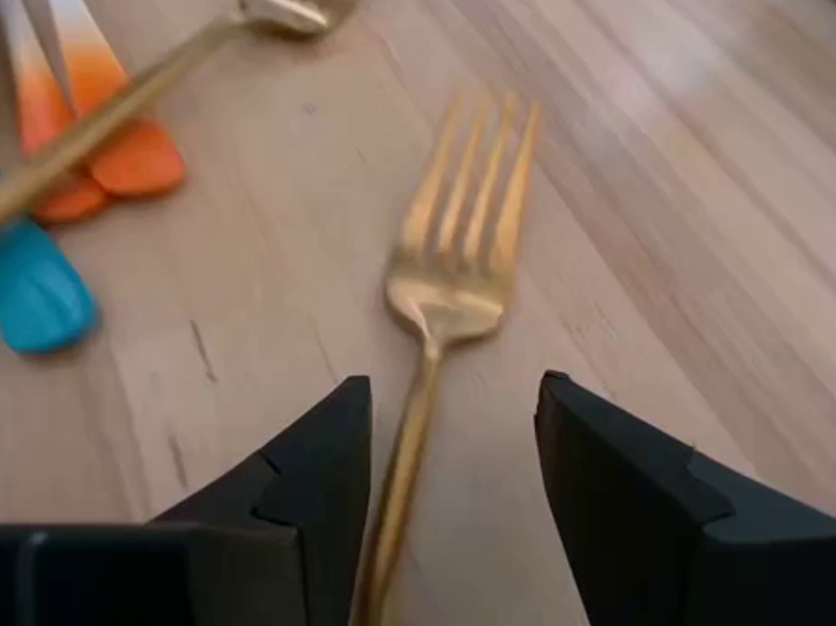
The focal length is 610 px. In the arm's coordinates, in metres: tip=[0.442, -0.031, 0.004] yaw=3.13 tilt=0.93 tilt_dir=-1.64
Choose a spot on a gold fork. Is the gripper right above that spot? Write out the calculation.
Gold fork: at (446, 309)
Going straight down, the gripper lands at: (453, 422)
Error right in the picture ≈ 0.000 m
Error up in the picture ≈ 0.025 m
Picture right, in the arm's axes = (cos(yaw), sin(yaw)) = (cos(3.13), sin(3.13)) = (-1.000, 0.012)
Picture up, in the arm's axes = (-sin(yaw), cos(yaw)) = (-0.012, -1.000)
Move = error right × picture right + error up × picture up = 0.000 × (-1.000, 0.012) + 0.025 × (-0.012, -1.000) = (0.000, -0.025) m
Target = tip + move = (0.442, -0.031) + (0.000, -0.025) = (0.442, -0.056) m
Distance to move = √(0.000² + (-0.025)²) = 0.025 m
Lined up (within 0.02 m)? 0.025 ≥ 0.02, so no
